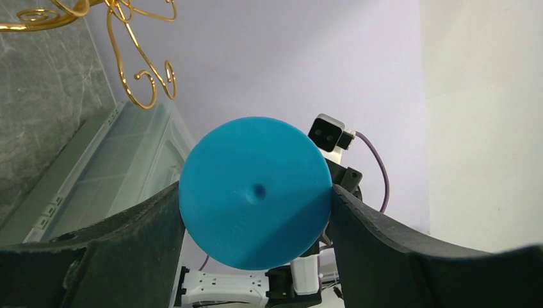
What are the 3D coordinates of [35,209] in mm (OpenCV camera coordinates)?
(-343, 78, 398)

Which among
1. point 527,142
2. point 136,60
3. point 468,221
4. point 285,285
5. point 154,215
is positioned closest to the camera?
point 154,215

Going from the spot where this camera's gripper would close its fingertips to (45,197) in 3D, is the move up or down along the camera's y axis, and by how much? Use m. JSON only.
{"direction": "down", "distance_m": 0.045}

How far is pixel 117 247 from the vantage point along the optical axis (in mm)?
76

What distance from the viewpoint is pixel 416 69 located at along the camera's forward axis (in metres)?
0.77

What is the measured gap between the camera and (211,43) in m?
0.77

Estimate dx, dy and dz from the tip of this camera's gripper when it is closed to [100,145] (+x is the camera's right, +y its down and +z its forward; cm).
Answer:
(-30.7, -3.5, 35.4)

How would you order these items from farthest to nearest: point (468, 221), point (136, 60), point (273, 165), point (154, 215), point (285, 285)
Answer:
point (468, 221) > point (136, 60) > point (285, 285) > point (273, 165) > point (154, 215)

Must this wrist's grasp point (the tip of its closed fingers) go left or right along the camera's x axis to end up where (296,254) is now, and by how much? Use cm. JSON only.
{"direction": "right", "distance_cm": 1.8}

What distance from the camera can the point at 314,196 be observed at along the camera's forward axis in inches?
5.23

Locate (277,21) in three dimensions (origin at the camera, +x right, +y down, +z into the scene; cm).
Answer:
(1.9, -36.4, 74.7)

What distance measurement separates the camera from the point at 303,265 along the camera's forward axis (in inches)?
21.71

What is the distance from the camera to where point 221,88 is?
0.80 m

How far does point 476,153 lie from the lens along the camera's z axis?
0.88 m

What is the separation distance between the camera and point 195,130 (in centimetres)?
83.1

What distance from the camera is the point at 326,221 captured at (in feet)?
0.44

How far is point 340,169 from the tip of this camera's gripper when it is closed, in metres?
0.23

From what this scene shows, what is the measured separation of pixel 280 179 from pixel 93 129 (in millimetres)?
550

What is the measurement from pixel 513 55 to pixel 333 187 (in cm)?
96.7

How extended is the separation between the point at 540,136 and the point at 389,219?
3.625 feet

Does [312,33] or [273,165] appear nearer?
[273,165]

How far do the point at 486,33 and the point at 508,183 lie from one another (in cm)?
49.4

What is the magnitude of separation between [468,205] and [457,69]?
1.513 ft

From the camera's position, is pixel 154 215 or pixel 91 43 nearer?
pixel 154 215

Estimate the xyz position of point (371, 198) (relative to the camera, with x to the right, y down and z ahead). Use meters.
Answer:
(0.336, 0.143, 0.925)

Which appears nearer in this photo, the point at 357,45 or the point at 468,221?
the point at 357,45

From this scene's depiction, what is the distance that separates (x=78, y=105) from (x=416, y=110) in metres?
0.89
